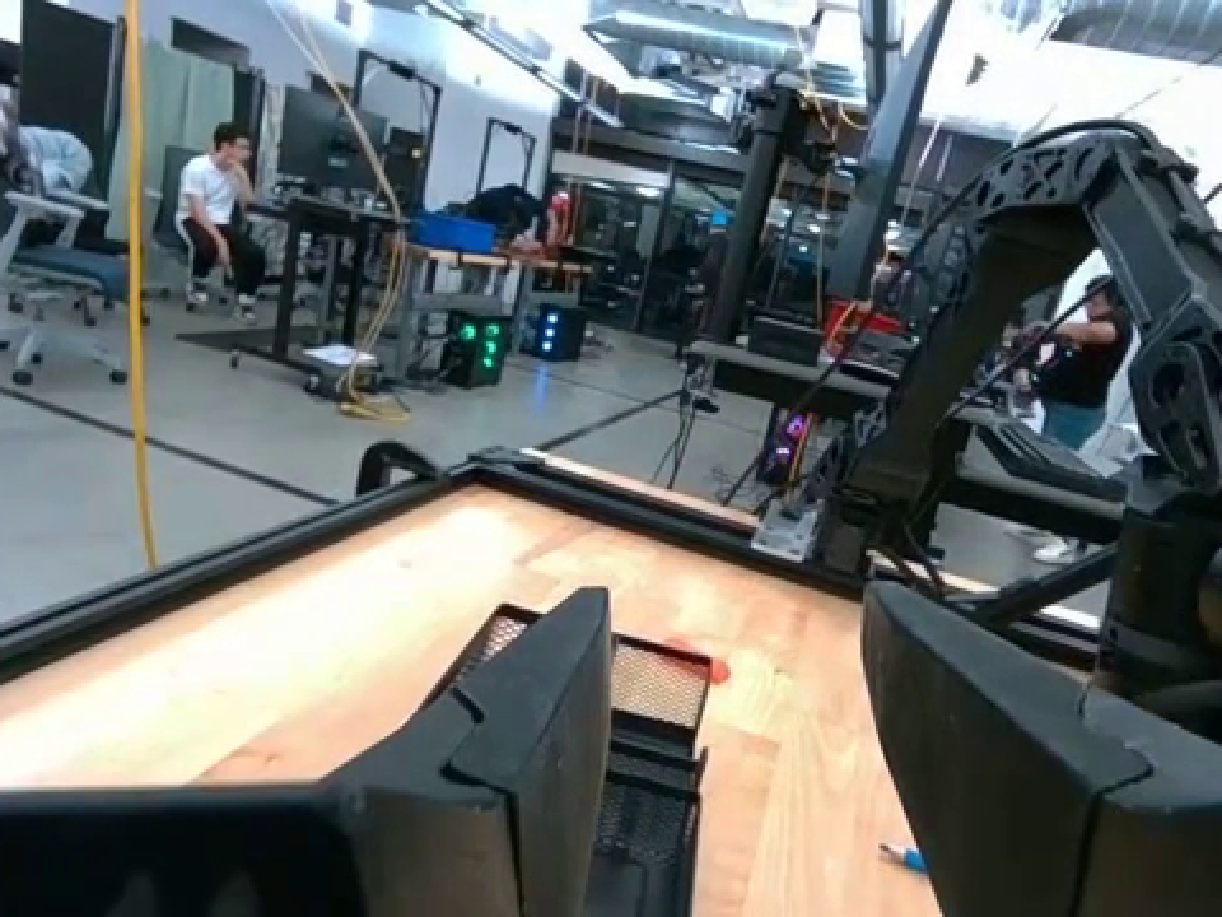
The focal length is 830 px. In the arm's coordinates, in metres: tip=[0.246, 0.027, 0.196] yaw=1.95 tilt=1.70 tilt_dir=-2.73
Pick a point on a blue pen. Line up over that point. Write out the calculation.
Blue pen: pixel (894, 852)
Spot straight below the gripper: below the image
Gap right in the image ≈ 0.158 m
Gap up in the image ≈ 0.253 m
Image right, in the arm's axes = (cos(yaw), sin(yaw)) = (cos(1.95), sin(1.95)) = (-0.370, 0.929)
Image up, in the arm's axes = (-sin(yaw), cos(yaw)) = (-0.929, -0.370)
Move = gap right × image right + gap up × image up = 0.158 × (-0.370, 0.929) + 0.253 × (-0.929, -0.370) = (-0.293, 0.053) m
Goal = tip + move = (0.246, 0.027) + (-0.293, 0.053) = (-0.047, 0.080) m
Length of the move = √((-0.293)² + 0.053²) = 0.298 m
Lined up before moving (within 0.02 m)? 0.298 ≥ 0.02, so no
